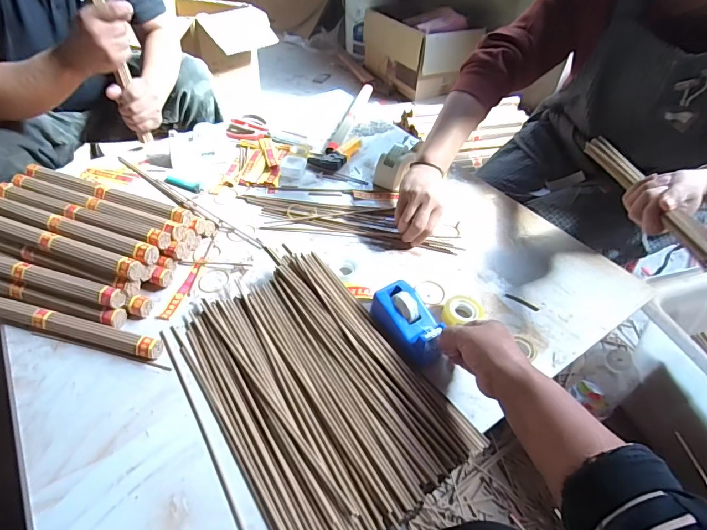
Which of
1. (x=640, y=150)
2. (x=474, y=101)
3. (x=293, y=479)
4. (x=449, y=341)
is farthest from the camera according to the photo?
(x=640, y=150)

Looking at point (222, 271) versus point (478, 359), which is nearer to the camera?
point (478, 359)

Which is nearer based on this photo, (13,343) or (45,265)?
(13,343)

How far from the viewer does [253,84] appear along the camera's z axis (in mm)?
1625

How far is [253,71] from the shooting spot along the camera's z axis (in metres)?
1.612

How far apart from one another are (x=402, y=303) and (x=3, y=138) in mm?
795

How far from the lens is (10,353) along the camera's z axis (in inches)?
18.72

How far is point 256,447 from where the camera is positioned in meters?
0.424

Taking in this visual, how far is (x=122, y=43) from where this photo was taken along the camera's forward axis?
0.661m

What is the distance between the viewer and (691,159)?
70.6 cm

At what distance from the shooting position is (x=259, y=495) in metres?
0.397

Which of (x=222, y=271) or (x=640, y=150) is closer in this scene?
(x=222, y=271)

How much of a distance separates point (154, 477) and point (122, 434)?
0.207 ft

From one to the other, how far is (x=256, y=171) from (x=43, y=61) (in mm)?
395

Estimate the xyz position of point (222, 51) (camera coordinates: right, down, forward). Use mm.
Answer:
(-455, -741, 1394)

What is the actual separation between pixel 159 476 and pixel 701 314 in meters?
0.979

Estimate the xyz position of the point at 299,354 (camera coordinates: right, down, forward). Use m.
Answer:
(-0.065, 0.107, 0.487)

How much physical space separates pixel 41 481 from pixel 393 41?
79.87 inches

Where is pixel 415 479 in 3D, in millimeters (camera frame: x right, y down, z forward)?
(58, 204, 397)

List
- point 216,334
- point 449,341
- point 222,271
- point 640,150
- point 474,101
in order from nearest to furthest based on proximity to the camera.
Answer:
point 449,341 → point 216,334 → point 222,271 → point 474,101 → point 640,150

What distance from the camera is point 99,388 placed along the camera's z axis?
462mm

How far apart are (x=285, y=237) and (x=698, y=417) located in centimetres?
75.0

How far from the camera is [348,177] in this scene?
30.59 inches
